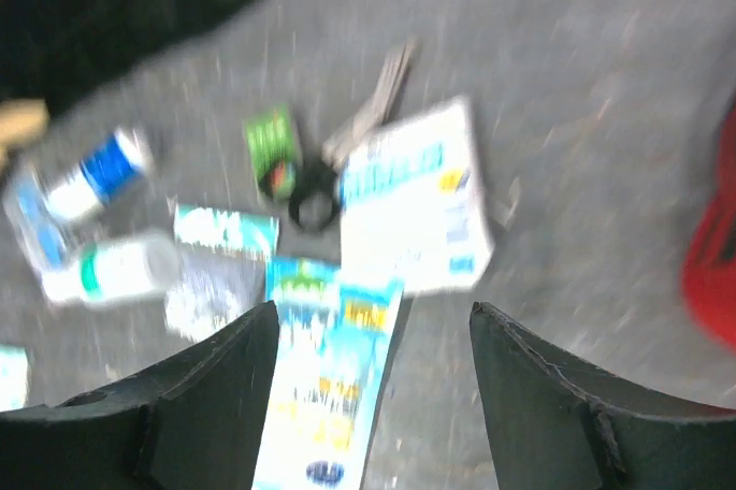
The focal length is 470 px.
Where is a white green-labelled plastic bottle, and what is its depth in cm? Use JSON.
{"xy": [125, 269], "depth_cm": 31.4}
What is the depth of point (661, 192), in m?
0.26
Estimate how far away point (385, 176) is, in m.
0.30
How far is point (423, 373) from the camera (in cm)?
29.5
